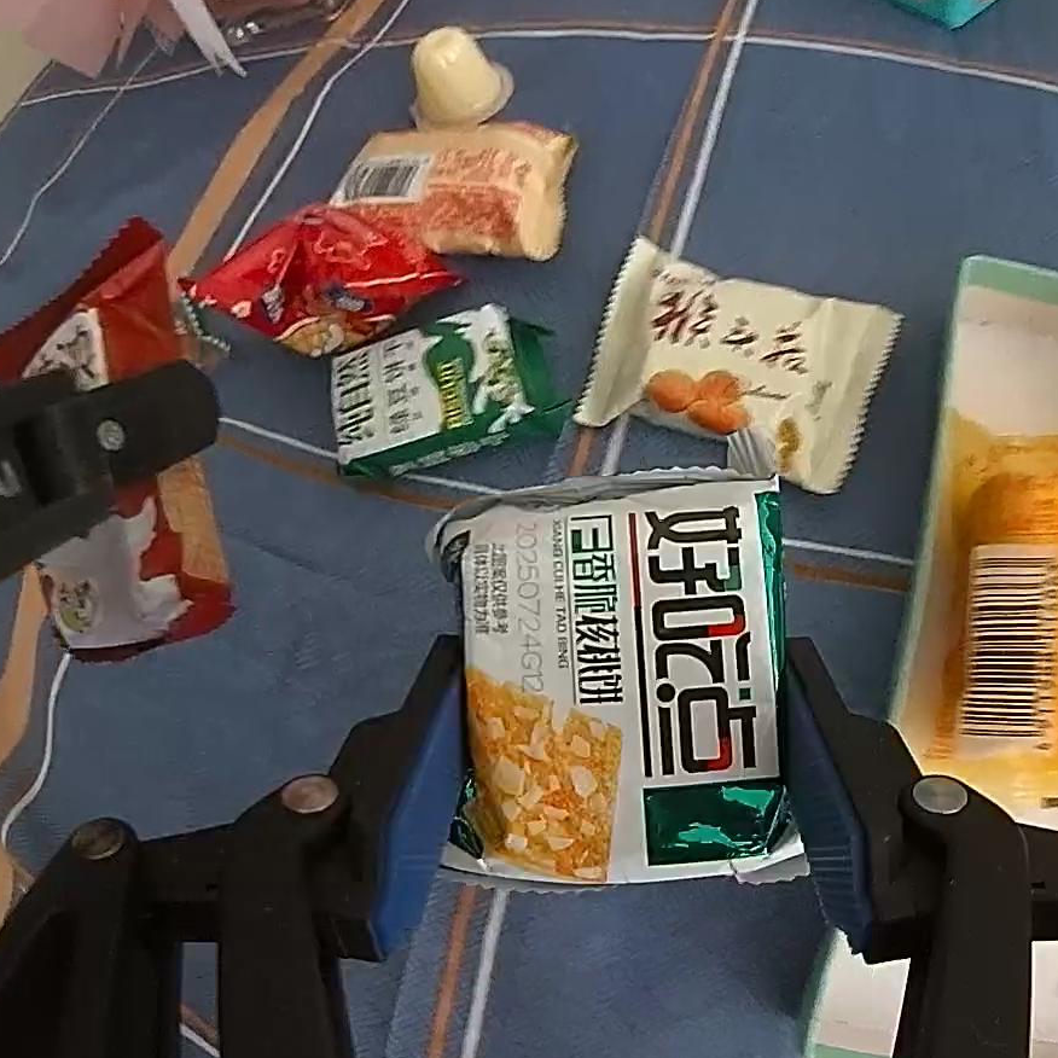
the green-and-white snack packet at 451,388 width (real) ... 0.044 m.
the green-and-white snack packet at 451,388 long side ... 0.070 m.
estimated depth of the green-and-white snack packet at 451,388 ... 0.219 m.
